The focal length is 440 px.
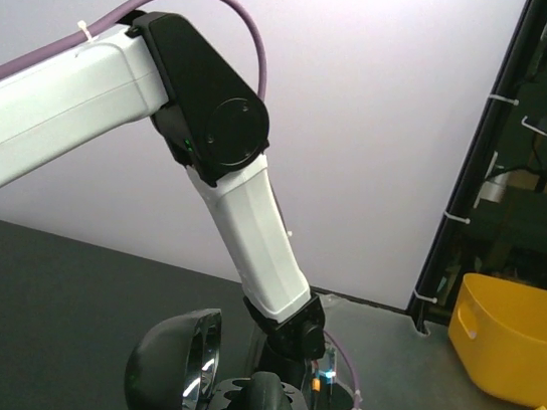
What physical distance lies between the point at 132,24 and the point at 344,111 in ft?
1.682

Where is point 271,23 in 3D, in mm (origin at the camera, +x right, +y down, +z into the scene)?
(-4, -292, 711)

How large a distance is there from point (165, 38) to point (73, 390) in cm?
39.6

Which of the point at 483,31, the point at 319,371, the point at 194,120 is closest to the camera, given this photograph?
the point at 194,120

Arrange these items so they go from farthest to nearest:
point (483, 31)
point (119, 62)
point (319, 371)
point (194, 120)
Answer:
point (483, 31)
point (319, 371)
point (194, 120)
point (119, 62)

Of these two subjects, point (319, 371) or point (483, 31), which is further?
point (483, 31)

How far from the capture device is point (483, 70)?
2.338 feet

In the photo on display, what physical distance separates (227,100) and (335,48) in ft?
1.548

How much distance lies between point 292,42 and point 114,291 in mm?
489

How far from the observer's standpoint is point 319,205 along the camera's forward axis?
791mm

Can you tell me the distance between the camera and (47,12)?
726 mm

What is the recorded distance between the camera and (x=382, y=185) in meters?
0.775

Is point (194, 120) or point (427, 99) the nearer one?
point (194, 120)

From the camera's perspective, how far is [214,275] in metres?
0.831

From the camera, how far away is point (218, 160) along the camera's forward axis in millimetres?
314

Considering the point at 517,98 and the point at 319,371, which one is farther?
the point at 517,98

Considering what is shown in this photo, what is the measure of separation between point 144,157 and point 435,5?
0.538 metres

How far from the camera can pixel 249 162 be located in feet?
1.090

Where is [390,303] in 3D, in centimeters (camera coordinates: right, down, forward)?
(22.1, 18.9, 84.0)

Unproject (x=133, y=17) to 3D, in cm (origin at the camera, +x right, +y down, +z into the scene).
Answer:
(-9.2, -12.3, 28.4)

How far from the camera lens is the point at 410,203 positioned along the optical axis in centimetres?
78.1

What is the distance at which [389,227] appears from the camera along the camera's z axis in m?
0.795

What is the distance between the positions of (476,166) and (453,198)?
0.063 meters
